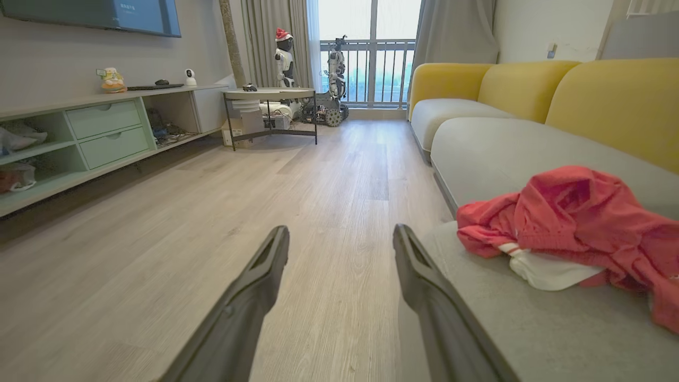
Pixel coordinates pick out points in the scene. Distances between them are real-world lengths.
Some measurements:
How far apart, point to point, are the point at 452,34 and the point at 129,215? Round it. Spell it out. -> Three hundred forty-five centimetres
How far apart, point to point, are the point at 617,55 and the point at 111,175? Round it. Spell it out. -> Three hundred fourteen centimetres
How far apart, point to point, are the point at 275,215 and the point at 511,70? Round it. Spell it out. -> One hundred ninety-four centimetres
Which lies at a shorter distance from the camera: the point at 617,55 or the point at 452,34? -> The point at 617,55
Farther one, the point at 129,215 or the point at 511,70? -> The point at 511,70
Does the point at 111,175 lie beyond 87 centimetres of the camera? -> Yes
